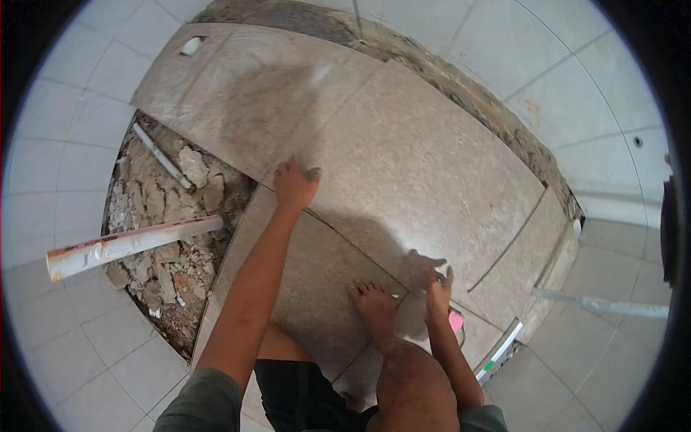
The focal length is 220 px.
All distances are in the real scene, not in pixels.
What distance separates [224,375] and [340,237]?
1.413ft

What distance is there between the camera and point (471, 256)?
1.810 feet

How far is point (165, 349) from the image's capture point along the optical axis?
2.385 feet

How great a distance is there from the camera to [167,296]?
0.83 m

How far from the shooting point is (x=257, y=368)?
48.9 centimetres

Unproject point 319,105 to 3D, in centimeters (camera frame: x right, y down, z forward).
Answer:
(-5.7, -34.4, 52.9)

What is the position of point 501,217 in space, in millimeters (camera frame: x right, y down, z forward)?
(480, -44, 532)

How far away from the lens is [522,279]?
0.53 metres

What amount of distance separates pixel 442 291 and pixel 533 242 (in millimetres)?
444

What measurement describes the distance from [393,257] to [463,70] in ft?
2.24

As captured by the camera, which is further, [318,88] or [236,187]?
[236,187]

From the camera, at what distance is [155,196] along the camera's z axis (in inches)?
26.91

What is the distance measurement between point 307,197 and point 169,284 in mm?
886

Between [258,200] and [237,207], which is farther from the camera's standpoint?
[237,207]

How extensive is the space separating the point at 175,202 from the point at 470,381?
3.611 ft

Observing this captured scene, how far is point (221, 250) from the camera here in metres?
0.74

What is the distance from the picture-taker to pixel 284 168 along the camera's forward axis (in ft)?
1.58

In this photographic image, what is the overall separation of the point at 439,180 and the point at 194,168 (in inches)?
33.14

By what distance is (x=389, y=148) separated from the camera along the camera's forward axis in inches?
20.78

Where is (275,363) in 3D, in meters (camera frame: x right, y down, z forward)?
(-0.168, 0.338, 0.482)
